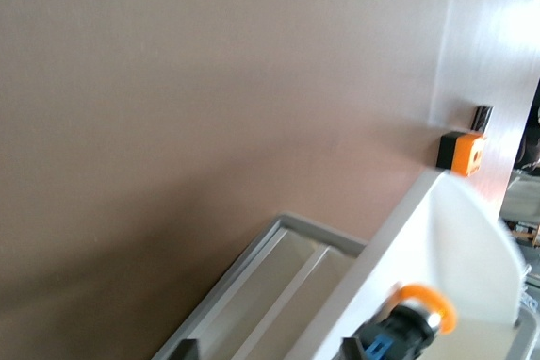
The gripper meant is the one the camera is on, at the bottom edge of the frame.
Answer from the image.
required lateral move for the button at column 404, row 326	Right
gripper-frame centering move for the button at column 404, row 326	88 millimetres right, 23 millimetres down
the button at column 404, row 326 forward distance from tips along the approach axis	92 millimetres
